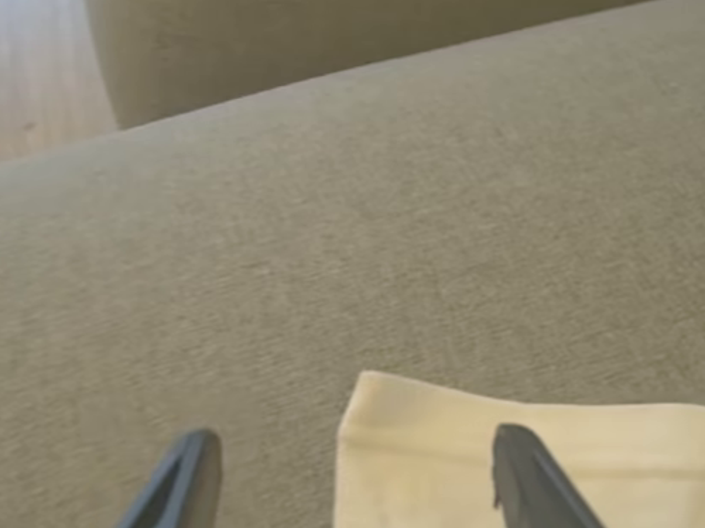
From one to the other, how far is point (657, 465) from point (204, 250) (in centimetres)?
13.4

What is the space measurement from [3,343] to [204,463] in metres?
0.125

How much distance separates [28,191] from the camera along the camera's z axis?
23.7 centimetres

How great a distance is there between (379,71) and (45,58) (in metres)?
0.705

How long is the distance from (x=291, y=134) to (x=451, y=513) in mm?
141

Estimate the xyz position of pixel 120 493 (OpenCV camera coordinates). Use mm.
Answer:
(-56, 55, 159)

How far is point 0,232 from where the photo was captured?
22.2 cm

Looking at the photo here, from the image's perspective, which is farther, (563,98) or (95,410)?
(563,98)

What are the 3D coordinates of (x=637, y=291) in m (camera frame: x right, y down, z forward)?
(0.074, 0.007, 0.181)

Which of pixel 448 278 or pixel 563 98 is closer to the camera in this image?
pixel 448 278

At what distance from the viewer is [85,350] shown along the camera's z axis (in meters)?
0.186

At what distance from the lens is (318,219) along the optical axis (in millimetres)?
209

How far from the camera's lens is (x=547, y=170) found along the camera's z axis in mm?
213

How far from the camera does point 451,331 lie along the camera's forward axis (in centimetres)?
17.8

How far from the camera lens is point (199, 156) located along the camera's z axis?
239 mm

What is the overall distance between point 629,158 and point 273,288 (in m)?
0.113

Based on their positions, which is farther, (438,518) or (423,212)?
(423,212)

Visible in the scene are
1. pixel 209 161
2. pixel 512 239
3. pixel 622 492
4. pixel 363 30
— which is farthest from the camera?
pixel 363 30

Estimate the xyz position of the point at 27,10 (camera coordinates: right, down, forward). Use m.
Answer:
(-0.398, -0.307, 0.903)

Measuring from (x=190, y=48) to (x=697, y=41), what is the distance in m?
0.248

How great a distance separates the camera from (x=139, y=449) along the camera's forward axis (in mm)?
166

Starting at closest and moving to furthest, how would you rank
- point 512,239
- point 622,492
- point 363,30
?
point 622,492 → point 512,239 → point 363,30

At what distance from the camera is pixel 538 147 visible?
0.221 meters
